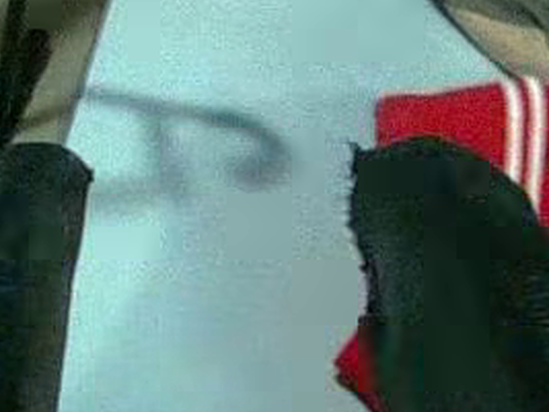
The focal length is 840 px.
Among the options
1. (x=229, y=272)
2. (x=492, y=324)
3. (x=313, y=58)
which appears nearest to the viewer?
(x=492, y=324)

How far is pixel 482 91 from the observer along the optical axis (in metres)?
0.224

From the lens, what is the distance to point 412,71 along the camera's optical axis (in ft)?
0.975

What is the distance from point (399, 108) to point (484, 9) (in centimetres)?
11.4

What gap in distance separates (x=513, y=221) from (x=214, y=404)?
0.128m

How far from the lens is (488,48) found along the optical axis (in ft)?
1.045

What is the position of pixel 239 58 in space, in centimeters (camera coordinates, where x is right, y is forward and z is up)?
(-1.2, 26.8, 4.8)

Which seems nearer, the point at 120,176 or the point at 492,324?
the point at 492,324

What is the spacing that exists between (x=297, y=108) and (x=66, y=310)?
0.611ft

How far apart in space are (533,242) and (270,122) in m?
0.182

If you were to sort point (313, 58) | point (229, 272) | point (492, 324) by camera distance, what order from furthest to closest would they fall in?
point (313, 58) > point (229, 272) > point (492, 324)

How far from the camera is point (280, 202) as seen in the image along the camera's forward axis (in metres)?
0.240

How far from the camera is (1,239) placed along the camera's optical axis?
74 millimetres

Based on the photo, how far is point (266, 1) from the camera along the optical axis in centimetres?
29.2

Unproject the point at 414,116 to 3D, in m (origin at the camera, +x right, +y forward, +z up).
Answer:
(0.036, 0.224, 0.024)

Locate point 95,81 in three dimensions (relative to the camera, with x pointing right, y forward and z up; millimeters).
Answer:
(-53, 240, 37)

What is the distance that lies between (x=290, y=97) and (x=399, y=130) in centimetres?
5.3

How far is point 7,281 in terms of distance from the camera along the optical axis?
0.230 ft

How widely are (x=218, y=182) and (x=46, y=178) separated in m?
0.147

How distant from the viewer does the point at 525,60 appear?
1.026ft

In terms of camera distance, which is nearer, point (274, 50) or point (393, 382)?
point (393, 382)

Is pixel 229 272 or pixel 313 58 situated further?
pixel 313 58

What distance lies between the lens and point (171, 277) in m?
0.211
